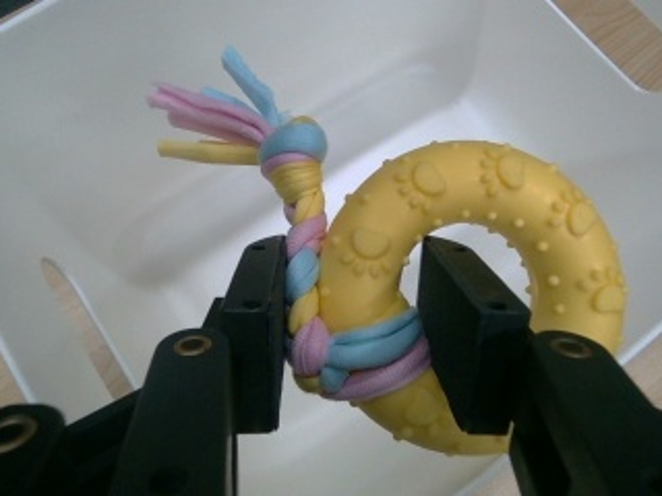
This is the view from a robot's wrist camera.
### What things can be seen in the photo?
Yellow ring toy with braided rope, white bin, black gripper, wood-look surface

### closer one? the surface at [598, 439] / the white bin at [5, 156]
the surface at [598, 439]

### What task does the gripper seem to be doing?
Picking up or placing a toy at a bin

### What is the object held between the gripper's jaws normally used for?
Chewing and tugging by a pet

